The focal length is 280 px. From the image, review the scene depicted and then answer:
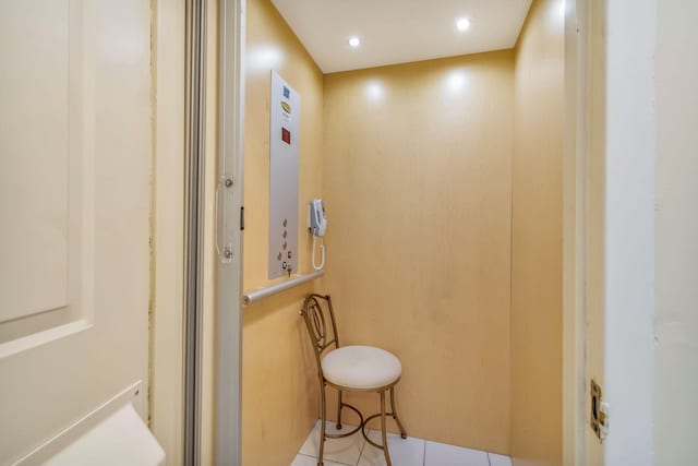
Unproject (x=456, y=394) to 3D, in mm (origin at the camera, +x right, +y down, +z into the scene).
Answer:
(696, 1046, 1833)

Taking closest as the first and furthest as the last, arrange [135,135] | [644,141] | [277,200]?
[644,141] < [135,135] < [277,200]

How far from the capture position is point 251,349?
126 centimetres

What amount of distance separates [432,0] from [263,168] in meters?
1.17

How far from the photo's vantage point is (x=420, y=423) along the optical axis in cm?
187

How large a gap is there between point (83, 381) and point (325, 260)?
5.03 feet

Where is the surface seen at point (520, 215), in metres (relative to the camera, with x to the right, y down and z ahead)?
(0.93, -0.09, 1.54)

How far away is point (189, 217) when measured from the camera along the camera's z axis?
83 centimetres

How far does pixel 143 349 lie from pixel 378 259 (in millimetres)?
1463

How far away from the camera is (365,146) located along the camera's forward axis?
199 centimetres

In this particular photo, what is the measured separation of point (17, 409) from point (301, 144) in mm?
1548

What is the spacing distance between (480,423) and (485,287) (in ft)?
2.81

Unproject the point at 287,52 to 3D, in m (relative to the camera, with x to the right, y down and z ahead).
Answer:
(-0.34, -1.00, 1.57)

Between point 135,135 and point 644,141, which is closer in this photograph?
point 644,141

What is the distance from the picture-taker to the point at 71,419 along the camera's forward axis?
542 mm

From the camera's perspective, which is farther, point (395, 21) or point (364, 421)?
point (364, 421)

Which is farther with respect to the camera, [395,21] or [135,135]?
[395,21]

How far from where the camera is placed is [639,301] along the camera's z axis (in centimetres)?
46

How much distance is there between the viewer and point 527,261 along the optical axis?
1402 mm

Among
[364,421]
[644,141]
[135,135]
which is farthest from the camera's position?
[364,421]

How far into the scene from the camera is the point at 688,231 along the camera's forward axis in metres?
0.46

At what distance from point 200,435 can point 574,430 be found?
0.96 metres

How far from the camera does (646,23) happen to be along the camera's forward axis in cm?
45
